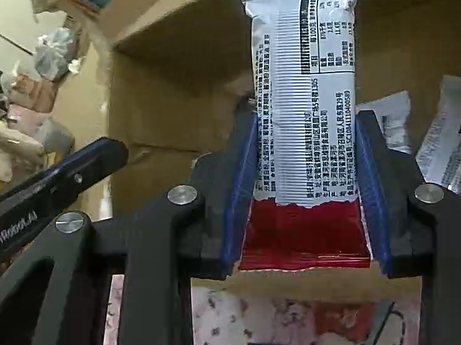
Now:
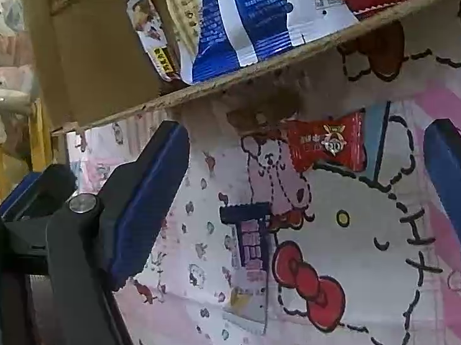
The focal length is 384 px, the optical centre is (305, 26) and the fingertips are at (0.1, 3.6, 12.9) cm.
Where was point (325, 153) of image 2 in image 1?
[340, 326]
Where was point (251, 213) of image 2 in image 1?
out of view
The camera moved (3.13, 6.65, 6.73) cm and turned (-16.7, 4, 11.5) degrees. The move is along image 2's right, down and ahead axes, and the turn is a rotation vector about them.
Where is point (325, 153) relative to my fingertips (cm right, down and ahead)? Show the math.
Same point in image 1: (340, 326)
Lens distortion: too large to triangulate
Depth by eye ≈ 19.6 cm
Right of the camera ≈ 1.0 cm
Down from the camera ≈ 6.7 cm
From the fingertips = (right, down, depth) − fingertips = (1.0, 6.7, 19.6) − (0.1, 3.6, 12.9) = (0.9, 3.1, 6.7) cm
Is that point where the fingertips would close? no
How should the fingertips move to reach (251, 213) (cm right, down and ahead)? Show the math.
Same point in image 1: out of view, so can't triangulate
Depth by eye ≈ 20.6 cm
Right of the camera ≈ -3.2 cm
Down from the camera ≈ 11.1 cm
From the fingertips = (right, down, depth) − fingertips = (-3.2, 11.1, 20.6) − (0.1, 3.6, 12.9) = (-3.3, 7.5, 7.7) cm
Is that point where the fingertips would close? no
